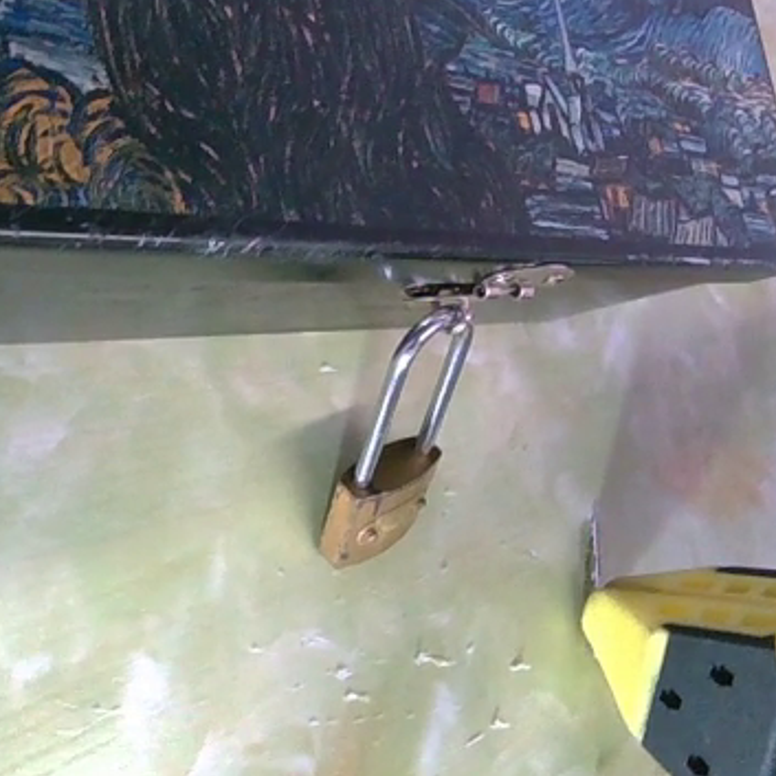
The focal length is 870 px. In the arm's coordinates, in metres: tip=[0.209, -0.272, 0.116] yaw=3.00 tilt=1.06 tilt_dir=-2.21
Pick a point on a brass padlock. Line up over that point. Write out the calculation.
Brass padlock: at (374, 504)
Where the gripper would land: (12, 565)
Error right in the image ≈ 0.074 m
Error up in the image ≈ 0.017 m
Image right, in the arm's axes = (cos(yaw), sin(yaw)) = (cos(3.00), sin(3.00)) = (-0.990, 0.141)
Image up, in the arm's axes = (-sin(yaw), cos(yaw)) = (-0.141, -0.990)
Move = error right × image right + error up × image up = 0.074 × (-0.990, 0.141) + 0.017 × (-0.141, -0.990) = (-0.076, -0.006) m
New position = tip + move = (0.209, -0.272) + (-0.076, -0.006) = (0.133, -0.278) m
Length of the move = √((-0.076)² + (-0.006)²) = 0.076 m
Lined up before moving (within 0.02 m)? 0.076 ≥ 0.02, so no
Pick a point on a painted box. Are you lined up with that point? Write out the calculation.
Painted box: at (278, 5)
Where the gripper would land: (12, 565)
Error right in the image ≈ -0.003 m
Error up in the image ≈ 0.079 m
Image right, in the arm's axes = (cos(yaw), sin(yaw)) = (cos(3.00), sin(3.00)) = (-0.990, 0.141)
Image up, in the arm's axes = (-sin(yaw), cos(yaw)) = (-0.141, -0.990)
Move = error right × image right + error up × image up = -0.003 × (-0.990, 0.141) + 0.079 × (-0.141, -0.990) = (-0.008, -0.079) m
New position = tip + move = (0.209, -0.272) + (-0.008, -0.079) = (0.201, -0.351) m
Length of the move = √((-0.008)² + (-0.079)²) = 0.079 m
Lined up (within 0.02 m)? 0.079 ≥ 0.02, so no
